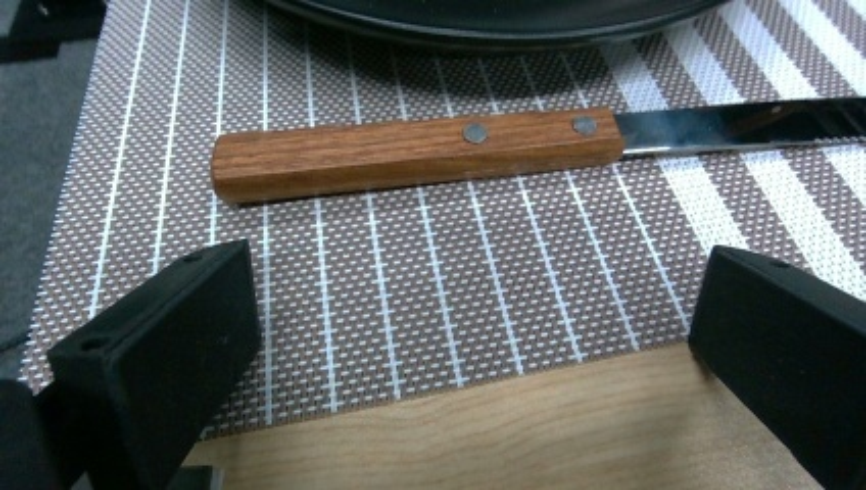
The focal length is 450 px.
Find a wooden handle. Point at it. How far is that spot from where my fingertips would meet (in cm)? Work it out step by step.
Where the fingertips would meet: pixel (470, 274), depth ≈ 11.4 cm
Wooden handle: pixel (274, 166), depth ≈ 9.8 cm
Forward = object depth - fingertip depth = 9.8 - 11.4 = -1.6 cm
Right of the fingertips ≈ -4.4 cm
Down from the fingertips ≈ -2.5 cm
Straight-line distance = √(forward² + right² + down²) = √((-1.6)² + (-4.4)² + (-2.5)²) = 5.3 cm
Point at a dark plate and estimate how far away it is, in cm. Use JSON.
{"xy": [456, 25], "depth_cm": 10.4}
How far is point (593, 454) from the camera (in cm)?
8.3
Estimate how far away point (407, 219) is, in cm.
10.6
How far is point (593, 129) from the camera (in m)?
0.106
